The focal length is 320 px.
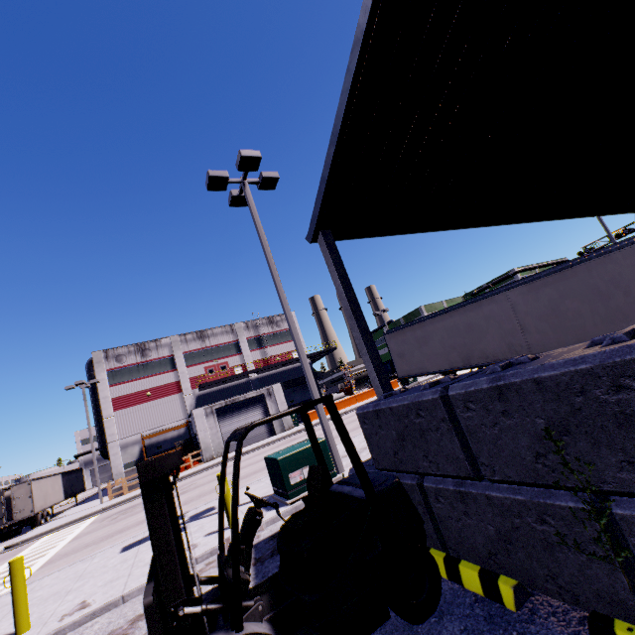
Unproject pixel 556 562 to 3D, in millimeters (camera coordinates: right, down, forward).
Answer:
(2004, 2054, 2666)

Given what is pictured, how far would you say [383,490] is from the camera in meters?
3.24

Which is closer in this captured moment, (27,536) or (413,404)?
(413,404)

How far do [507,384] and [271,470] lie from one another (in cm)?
717

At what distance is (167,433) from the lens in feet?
116

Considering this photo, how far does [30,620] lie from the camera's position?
237 inches

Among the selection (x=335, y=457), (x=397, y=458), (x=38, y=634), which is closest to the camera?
(x=397, y=458)

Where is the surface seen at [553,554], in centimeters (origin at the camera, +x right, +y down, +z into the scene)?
(199, 199, 268)

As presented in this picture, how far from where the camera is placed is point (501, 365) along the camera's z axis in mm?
3084

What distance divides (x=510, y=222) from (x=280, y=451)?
10.1 meters

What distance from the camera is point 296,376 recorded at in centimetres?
4359

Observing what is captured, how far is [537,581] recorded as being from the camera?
285 centimetres

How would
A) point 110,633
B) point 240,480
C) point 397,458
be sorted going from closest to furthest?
point 397,458, point 110,633, point 240,480

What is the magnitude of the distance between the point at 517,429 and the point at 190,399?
129ft

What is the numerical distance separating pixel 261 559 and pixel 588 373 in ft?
18.8

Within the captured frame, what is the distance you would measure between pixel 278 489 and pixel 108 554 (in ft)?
17.5

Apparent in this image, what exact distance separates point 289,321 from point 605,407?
7.96m

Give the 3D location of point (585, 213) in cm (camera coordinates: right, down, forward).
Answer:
(1072, -414, 1269)

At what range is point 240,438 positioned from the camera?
2984mm

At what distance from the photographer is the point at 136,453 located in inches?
1325

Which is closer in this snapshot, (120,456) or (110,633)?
(110,633)

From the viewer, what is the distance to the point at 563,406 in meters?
2.39

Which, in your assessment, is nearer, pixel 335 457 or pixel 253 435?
pixel 335 457
